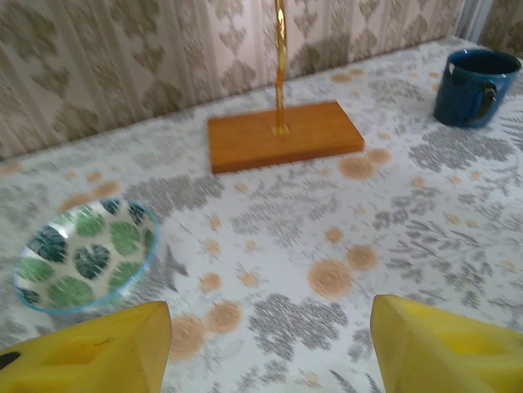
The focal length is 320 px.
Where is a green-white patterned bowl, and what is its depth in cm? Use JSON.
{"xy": [86, 255], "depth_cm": 32.7}
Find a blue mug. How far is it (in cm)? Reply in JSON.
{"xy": [475, 86], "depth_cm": 41.5}
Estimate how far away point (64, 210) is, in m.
0.40
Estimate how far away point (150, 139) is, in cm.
50.0
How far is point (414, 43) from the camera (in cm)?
71.5
